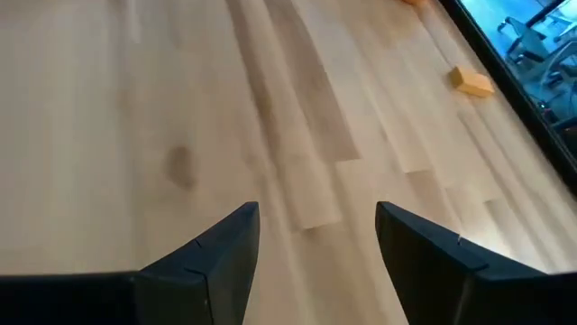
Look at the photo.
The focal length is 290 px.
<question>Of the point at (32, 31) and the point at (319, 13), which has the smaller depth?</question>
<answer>The point at (32, 31)</answer>
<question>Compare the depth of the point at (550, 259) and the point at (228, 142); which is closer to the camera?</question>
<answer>The point at (228, 142)</answer>
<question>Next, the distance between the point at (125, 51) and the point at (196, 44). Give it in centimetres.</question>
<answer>Approximately 5.5 centimeters</answer>
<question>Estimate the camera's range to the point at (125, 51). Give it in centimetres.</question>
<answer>Approximately 21.8 centimeters</answer>
